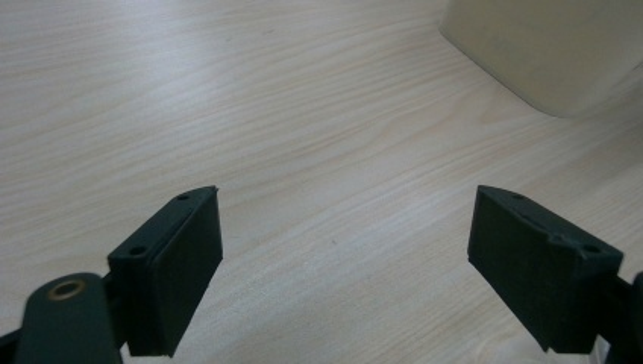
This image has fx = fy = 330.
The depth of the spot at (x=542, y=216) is 7.9 cm.
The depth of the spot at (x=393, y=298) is 15.6 cm.
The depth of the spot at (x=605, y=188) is 20.9 cm.
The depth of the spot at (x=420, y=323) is 15.1 cm.
